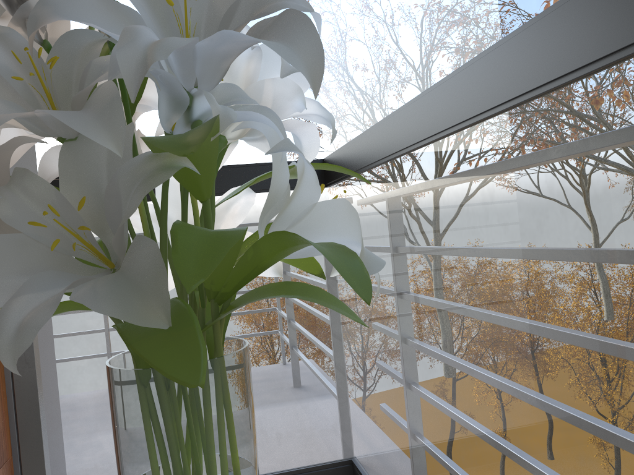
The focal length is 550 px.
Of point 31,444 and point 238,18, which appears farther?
point 31,444

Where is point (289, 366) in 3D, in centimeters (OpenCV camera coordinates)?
(-38, 187, 764)

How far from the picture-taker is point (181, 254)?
1.18ft

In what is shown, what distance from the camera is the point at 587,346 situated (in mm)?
4026

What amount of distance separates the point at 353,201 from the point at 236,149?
123 centimetres

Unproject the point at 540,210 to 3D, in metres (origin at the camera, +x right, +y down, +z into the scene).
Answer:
(1.07, -0.10, 2.63)

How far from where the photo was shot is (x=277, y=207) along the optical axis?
571 millimetres

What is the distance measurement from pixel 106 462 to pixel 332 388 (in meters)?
2.61

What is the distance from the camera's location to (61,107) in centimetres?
48

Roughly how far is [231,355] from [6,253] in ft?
0.69

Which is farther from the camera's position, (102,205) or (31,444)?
(31,444)

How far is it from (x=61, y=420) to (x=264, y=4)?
640 cm

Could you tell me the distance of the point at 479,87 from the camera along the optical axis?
0.80 m

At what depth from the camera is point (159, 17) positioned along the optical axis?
1.49 feet

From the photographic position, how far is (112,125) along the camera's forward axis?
1.30 ft

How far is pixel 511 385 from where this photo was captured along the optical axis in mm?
4427

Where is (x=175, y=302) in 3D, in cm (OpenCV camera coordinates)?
(-11, 5, 43)

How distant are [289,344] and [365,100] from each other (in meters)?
13.9

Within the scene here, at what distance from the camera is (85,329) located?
3.55m

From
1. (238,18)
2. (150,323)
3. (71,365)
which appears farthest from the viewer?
(71,365)

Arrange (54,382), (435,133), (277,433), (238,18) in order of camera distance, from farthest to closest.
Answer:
(277,433) > (54,382) > (435,133) > (238,18)

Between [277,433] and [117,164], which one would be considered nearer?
[117,164]

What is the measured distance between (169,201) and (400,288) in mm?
4662
